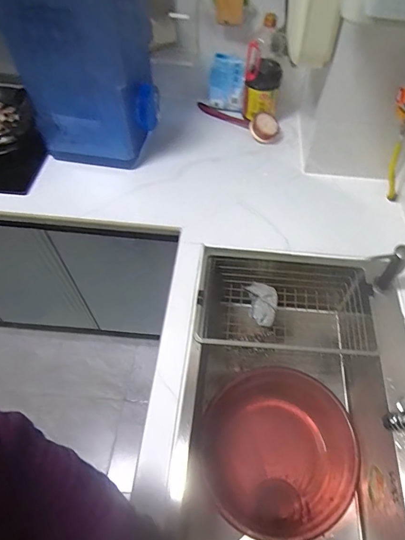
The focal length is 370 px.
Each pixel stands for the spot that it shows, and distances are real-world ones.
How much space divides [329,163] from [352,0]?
1.273ft

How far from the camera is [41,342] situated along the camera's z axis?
158.4cm

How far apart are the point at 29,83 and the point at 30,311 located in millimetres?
1294

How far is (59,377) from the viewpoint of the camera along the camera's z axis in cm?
151.4

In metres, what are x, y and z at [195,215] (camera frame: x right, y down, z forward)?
(-0.015, -0.152, 1.048)

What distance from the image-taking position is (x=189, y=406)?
634 mm

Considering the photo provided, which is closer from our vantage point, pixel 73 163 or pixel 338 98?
pixel 338 98

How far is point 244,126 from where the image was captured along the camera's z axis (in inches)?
43.21

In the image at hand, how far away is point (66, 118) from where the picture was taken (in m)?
1.048

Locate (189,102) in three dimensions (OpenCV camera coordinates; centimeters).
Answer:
(-3.2, -49.4, 111.8)

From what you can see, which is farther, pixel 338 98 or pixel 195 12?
pixel 195 12

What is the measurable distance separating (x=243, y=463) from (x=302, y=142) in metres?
0.837

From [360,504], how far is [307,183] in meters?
0.767

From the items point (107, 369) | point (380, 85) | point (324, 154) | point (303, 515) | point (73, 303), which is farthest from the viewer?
point (73, 303)

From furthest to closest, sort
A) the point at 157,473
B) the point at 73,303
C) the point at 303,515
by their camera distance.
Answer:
the point at 73,303, the point at 303,515, the point at 157,473

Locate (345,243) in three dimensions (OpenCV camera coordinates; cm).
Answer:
(41.4, -7.5, 101.6)

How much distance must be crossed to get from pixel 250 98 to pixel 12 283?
140.9cm

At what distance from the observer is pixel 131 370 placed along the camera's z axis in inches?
57.38

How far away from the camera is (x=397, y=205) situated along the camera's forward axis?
902mm

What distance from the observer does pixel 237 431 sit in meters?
0.821

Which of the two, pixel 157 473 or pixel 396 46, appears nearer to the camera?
pixel 157 473

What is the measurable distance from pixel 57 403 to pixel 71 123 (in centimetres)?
101.9

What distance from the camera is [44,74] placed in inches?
35.84
